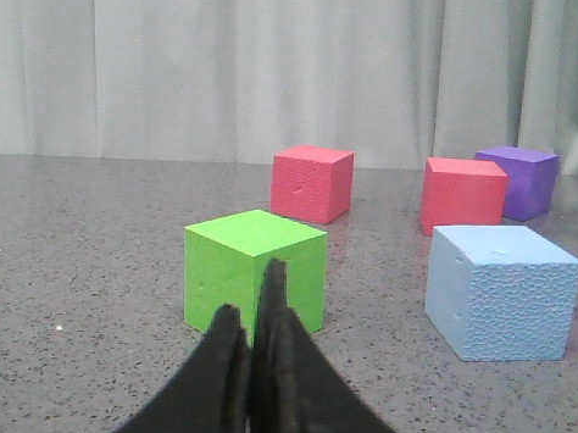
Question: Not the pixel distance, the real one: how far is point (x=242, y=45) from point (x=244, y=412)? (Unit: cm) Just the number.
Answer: 70.2

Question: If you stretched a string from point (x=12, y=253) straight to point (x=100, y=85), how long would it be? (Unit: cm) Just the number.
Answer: 36.2

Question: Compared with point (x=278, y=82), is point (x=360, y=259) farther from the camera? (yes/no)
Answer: No

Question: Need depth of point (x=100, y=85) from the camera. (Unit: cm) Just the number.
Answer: 75.8

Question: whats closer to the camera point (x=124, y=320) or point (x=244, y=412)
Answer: point (x=244, y=412)

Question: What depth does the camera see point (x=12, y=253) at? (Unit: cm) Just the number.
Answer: 45.4

